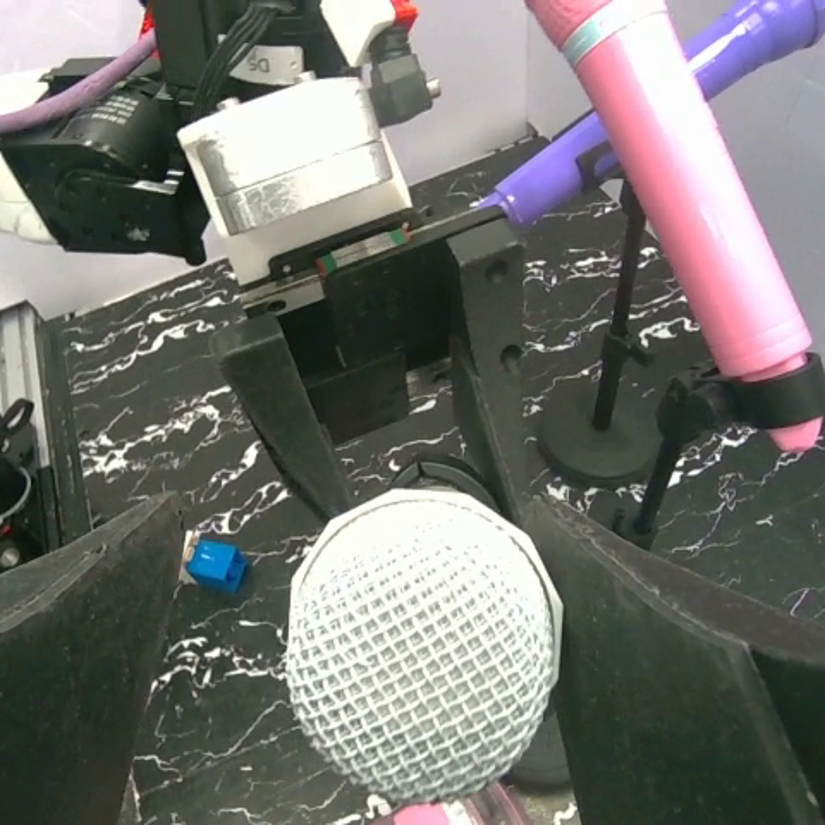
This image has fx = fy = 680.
Operator: To approach the white microphone @ [428, 609] from the side facing the purple microphone @ [760, 33], do I come in from the left or right, in the camera view?
[a] right
[b] left
Robot: a
Operator: Ranked by vertical place in the image, with rank 1 nearest the top edge, which of the white microphone @ [428, 609] or the purple microphone @ [760, 33] has the higher-numbered rank?
[a] the purple microphone
[b] the white microphone
Robot: b
Operator: Compared with the purple microphone @ [760, 33], does the white microphone @ [428, 609] have more room between it and the photo's bottom edge?
[a] yes
[b] no
Robot: b
Operator: Is the purple microphone @ [760, 33]'s center x pixel coordinate less than the white microphone @ [428, 609]'s?
[a] yes
[b] no
Robot: b
